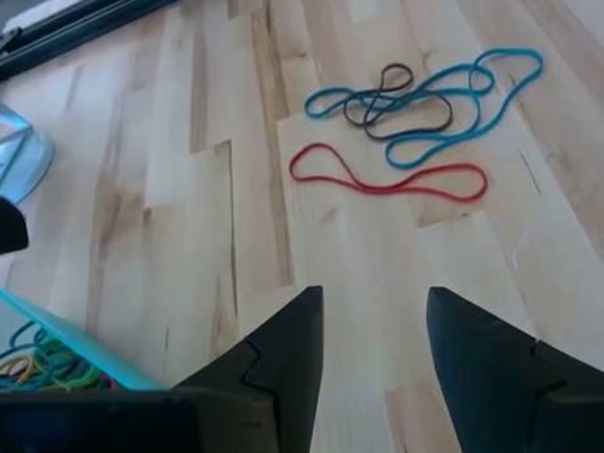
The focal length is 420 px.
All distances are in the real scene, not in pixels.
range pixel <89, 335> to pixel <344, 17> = 13.9 in
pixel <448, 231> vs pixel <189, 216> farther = pixel <189, 216>
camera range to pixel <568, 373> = 2.3 in
